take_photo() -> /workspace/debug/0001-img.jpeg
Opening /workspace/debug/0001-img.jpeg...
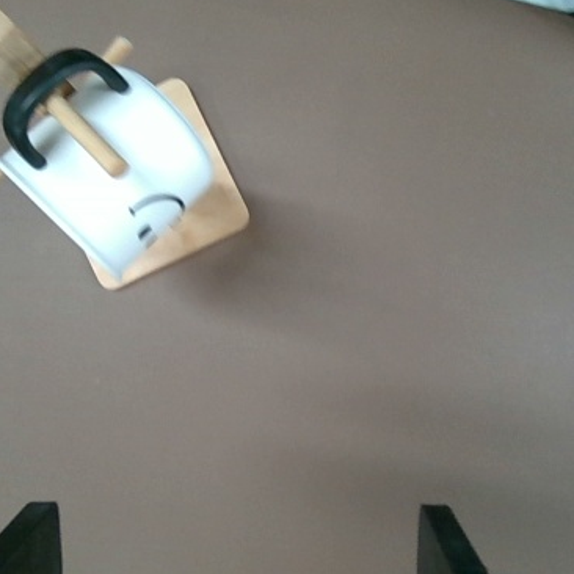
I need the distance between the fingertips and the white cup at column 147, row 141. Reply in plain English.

Straight-line range from the fingertips to the white cup at column 147, row 141: 8.6 inches.

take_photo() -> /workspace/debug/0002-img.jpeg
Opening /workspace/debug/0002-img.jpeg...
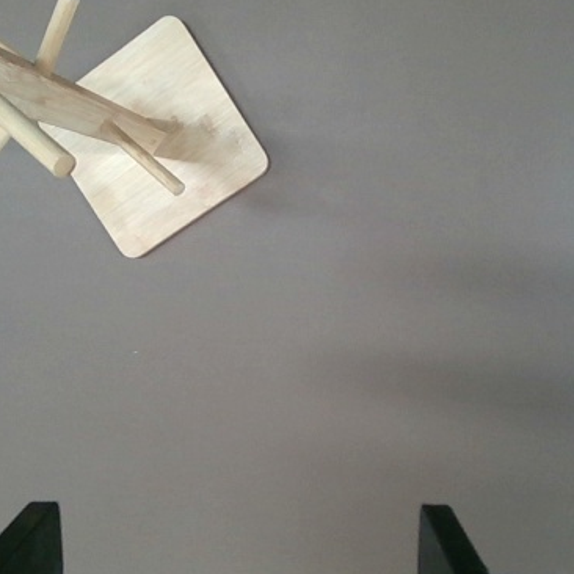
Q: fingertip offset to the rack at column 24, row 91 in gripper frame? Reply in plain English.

The displacement from the fingertips to the rack at column 24, row 91 in the end-effector frame is 4.7 inches to the left, 6.3 inches up and 6.2 inches forward.

